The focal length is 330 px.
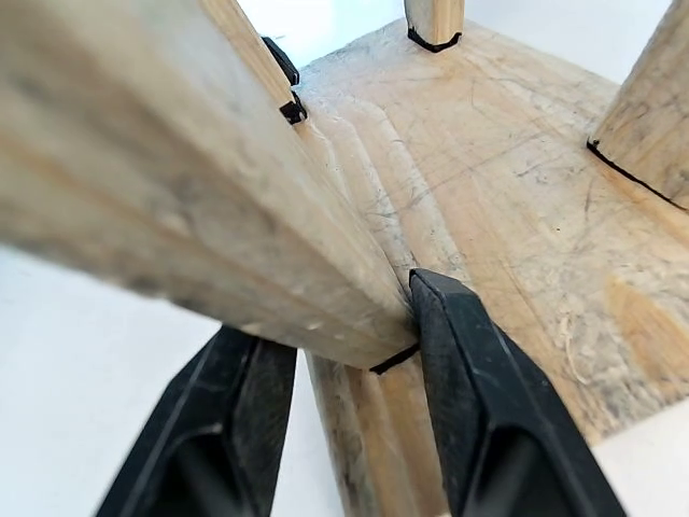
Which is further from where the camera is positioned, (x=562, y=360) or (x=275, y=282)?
(x=562, y=360)

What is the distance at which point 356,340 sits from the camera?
0.077 metres

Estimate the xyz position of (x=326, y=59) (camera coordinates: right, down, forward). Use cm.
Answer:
(-1.8, -16.3, 25.4)

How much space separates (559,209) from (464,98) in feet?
0.289

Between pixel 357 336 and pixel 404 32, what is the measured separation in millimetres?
252

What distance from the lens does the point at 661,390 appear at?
0.243ft

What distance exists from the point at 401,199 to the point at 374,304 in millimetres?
78

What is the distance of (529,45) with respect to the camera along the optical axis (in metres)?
0.175

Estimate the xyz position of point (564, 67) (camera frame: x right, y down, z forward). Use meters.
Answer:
(0.101, -0.096, 0.154)

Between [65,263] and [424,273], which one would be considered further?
[424,273]

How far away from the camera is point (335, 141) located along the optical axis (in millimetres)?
181

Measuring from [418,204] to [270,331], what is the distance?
8.9cm

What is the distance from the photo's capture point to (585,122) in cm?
12.9

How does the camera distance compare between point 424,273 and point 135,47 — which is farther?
point 424,273

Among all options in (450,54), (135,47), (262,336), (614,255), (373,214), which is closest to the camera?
(135,47)

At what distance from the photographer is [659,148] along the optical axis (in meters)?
0.097

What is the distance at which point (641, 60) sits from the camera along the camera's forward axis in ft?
0.312

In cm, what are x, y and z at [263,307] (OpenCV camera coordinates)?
(-1.5, 0.7, 5.8)

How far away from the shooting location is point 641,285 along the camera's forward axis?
8.8 centimetres

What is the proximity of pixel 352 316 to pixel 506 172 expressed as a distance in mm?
96

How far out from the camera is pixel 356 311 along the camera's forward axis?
6.8 centimetres

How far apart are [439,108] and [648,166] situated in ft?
0.315

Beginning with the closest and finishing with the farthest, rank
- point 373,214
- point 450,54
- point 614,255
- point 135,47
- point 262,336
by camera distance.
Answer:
1. point 135,47
2. point 262,336
3. point 614,255
4. point 373,214
5. point 450,54
